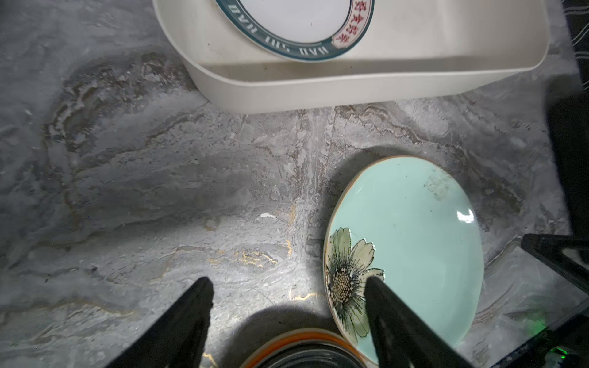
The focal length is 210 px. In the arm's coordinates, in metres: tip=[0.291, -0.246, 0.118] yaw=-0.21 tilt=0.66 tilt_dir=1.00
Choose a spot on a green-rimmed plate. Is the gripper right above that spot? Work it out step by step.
Green-rimmed plate: at (403, 235)
Going straight down, the gripper lands at: (258, 247)
Gap right in the image ~ 0.166 m
Gap up in the image ~ 0.005 m
Image right, in the arm's axes = (cos(yaw), sin(yaw)) = (cos(-0.21), sin(-0.21)) = (0.978, -0.208)
Image up, in the arm's axes = (-sin(yaw), cos(yaw)) = (0.208, 0.978)
Move = gap right * image right + gap up * image up = 0.166 * (0.978, -0.208) + 0.005 * (0.208, 0.978) = (0.163, -0.030) m
Target = tip + move = (0.291, -0.246) + (0.163, -0.030) = (0.454, -0.276) m
Length of the move = sqrt(0.163**2 + (-0.030)**2) = 0.166 m
Lined up (within 0.02 m)? 0.166 >= 0.02, so no
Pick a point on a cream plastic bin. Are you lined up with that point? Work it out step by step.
Cream plastic bin: at (434, 47)
Going straight down, the gripper lands at: (258, 247)
Gap right in the image ~ 0.225 m
Gap up in the image ~ 0.228 m
Image right, in the arm's axes = (cos(yaw), sin(yaw)) = (cos(-0.21), sin(-0.21)) = (0.978, -0.208)
Image up, in the arm's axes = (-sin(yaw), cos(yaw)) = (0.208, 0.978)
Move = gap right * image right + gap up * image up = 0.225 * (0.978, -0.208) + 0.228 * (0.208, 0.978) = (0.267, 0.176) m
Target = tip + move = (0.291, -0.246) + (0.267, 0.176) = (0.558, -0.070) m
Length of the move = sqrt(0.267**2 + 0.176**2) = 0.320 m
Lined up (within 0.02 m)? 0.320 >= 0.02, so no
